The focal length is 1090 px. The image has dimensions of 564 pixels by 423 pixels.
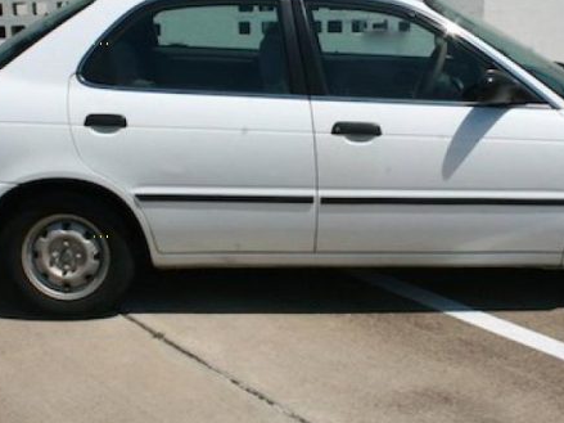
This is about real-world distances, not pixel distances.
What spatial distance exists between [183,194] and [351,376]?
1.18 meters

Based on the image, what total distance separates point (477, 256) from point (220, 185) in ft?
4.26

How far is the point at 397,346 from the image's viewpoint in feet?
16.8

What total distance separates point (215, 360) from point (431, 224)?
1204 mm

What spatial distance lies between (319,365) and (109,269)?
117 centimetres

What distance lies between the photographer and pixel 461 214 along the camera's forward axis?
5202 millimetres

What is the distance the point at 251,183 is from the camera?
203 inches

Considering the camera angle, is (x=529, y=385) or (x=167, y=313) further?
(x=167, y=313)

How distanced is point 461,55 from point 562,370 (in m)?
1.56

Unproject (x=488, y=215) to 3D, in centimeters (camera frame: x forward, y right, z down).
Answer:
(521, 99, 2)

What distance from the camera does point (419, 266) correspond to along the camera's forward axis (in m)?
5.61

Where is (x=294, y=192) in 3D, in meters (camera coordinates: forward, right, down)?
(5.16, 0.06, -0.09)

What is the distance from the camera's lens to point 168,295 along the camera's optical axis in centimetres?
581

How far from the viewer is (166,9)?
17.5ft

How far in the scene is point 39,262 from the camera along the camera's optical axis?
5.37 metres

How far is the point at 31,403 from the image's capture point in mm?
4646

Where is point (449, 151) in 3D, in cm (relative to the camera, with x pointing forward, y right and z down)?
(512, 79, -28)

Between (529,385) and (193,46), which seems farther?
(193,46)

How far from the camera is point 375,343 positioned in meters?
5.14

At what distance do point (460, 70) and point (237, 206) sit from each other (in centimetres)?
126
